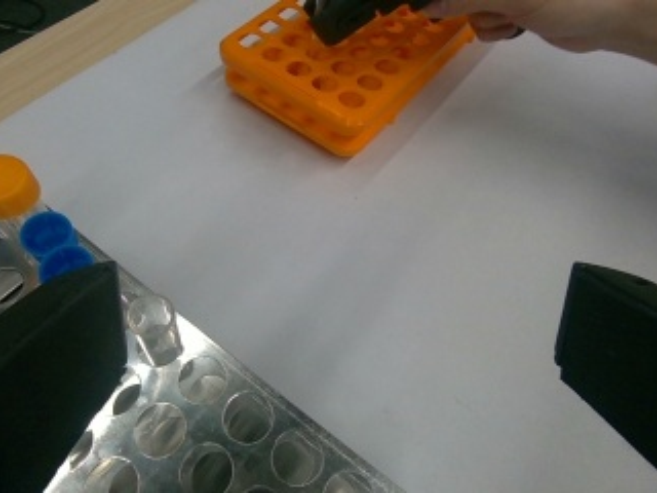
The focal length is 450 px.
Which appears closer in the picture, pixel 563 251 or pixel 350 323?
pixel 350 323

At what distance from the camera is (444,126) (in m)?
0.363

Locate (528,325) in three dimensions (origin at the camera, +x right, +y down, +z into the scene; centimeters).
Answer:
(12.3, 4.9, 28.3)

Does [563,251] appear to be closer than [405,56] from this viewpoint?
Yes

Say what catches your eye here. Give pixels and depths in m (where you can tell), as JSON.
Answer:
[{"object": "clear uncapped tube", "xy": [152, 319]}, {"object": "metal rack", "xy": [214, 422], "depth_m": 0.163}]

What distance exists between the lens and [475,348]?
271mm

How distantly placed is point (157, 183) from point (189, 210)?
33mm

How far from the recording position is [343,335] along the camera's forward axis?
26.4 centimetres

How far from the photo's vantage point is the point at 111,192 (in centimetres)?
29.3

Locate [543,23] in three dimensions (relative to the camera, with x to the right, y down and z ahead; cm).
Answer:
(13.7, -14.3, 29.3)

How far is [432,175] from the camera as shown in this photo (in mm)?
335

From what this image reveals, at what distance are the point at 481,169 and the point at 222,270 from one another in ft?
0.681

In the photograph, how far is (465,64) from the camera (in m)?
0.405

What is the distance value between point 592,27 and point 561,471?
266 mm

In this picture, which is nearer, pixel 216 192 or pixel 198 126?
pixel 216 192

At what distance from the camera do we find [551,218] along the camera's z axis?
0.329m

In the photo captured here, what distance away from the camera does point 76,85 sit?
338mm

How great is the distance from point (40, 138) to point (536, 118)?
39.0 centimetres
